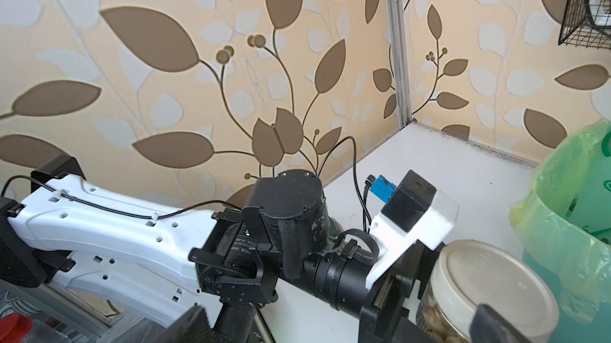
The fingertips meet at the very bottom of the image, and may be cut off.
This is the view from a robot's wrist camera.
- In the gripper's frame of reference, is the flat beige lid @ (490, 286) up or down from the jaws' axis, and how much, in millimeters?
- The up/down move of the end effector in its own frame that lines it up with the flat beige lid @ (490, 286) is 69 millimeters down.
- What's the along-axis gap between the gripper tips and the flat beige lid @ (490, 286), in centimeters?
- The gripper's remaining advance to be level with the flat beige lid @ (490, 286) is 7.6 centimeters.
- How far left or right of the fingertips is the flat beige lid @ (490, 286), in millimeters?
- The left/right gap between the gripper fingers and the flat beige lid @ (490, 286) measures 109 millimeters right.
